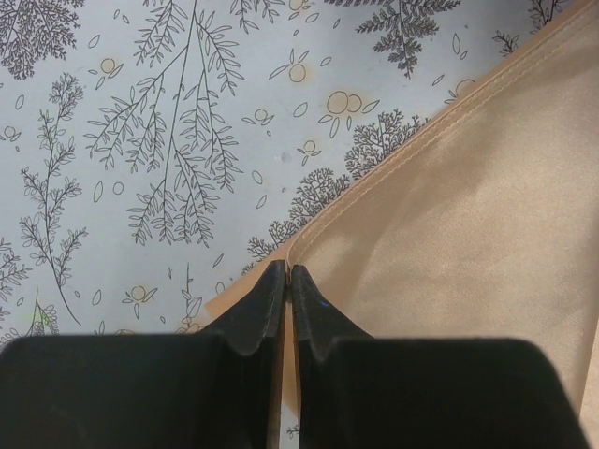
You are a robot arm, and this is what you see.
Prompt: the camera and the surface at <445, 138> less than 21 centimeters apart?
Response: Yes

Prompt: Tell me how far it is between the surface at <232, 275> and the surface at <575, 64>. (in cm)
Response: 18.1 centimeters

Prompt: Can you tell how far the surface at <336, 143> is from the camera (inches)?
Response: 6.9 inches

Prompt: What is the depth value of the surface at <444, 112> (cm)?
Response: 16.8 centimeters

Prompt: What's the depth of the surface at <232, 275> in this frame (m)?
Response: 0.185 meters

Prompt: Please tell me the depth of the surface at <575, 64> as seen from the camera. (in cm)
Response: 15.6 centimeters

